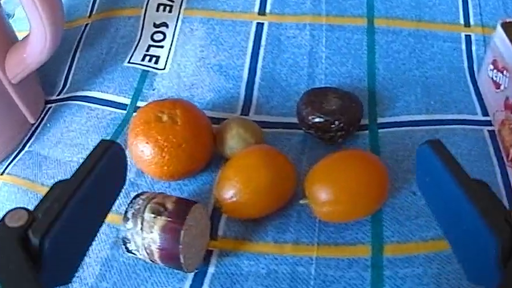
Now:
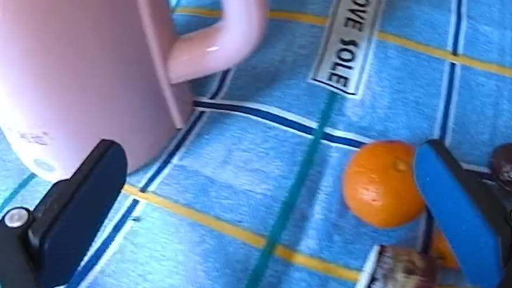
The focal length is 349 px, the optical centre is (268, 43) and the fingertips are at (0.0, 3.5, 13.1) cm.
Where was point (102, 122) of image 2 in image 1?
out of view
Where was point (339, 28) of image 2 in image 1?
[152, 14]
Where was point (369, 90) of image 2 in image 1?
[175, 63]
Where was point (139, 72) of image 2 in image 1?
out of view
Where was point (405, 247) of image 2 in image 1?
[190, 198]
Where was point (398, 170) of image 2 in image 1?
[161, 122]
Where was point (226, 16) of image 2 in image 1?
[31, 26]
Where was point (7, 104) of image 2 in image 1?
out of view
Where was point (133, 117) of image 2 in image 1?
out of view
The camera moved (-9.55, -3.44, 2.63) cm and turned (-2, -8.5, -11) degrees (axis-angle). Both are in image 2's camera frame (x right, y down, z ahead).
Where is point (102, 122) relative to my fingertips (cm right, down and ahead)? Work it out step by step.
In image 1: out of view, so can't triangulate
Estimated depth: about 16.4 cm
Right of the camera: about -8.7 cm
Down from the camera: about 4.1 cm
Offset = (right, down, depth) - fingertips = (-8.7, 4.1, 16.4) - (0.0, 3.5, 13.1) = (-8.7, 0.6, 3.3) cm
Between the fingers? no
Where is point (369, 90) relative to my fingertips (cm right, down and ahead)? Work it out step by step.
In image 1: (175, 63)
Lens distortion: small
With the camera's turn undone = (175, 63) rotated by (2, 8.5, 11) degrees = (228, 38)
Shift in x = 228 - 369 = -141 px
Pixels from centre = 228 - 268 = -40 px
Depth = (focal length * move right - pixels from centre * move ahead) / shift = (349 * (-9.55) - (-40) * 2.63) / (-141) = (-3332.95 - (-105.2)) / (-141) = -3227.75 / (-141) = 22.9 cm
Right of the camera: about 6.8 cm
Down from the camera: about 3.2 cm
Offset = (right, down, depth) - fingertips = (6.8, 3.2, 22.9) - (0.0, 3.5, 13.1) = (6.8, -0.3, 9.8) cm
Between the fingers? no
